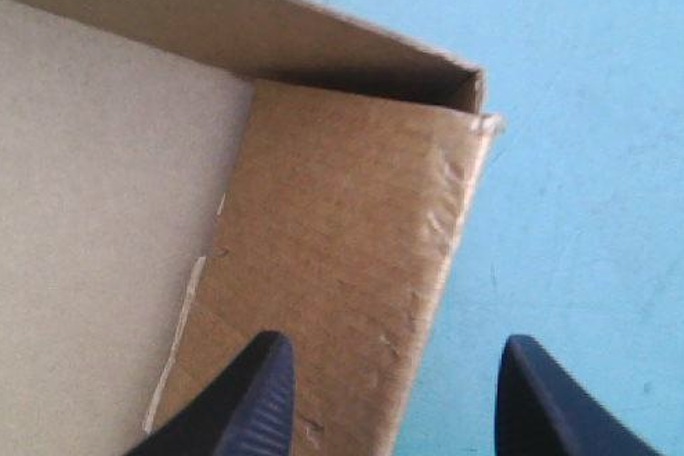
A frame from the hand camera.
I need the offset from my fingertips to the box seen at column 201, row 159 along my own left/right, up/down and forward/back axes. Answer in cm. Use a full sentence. The move is 6.7 centimetres to the left, 0.3 centimetres up and 12.5 centimetres forward.
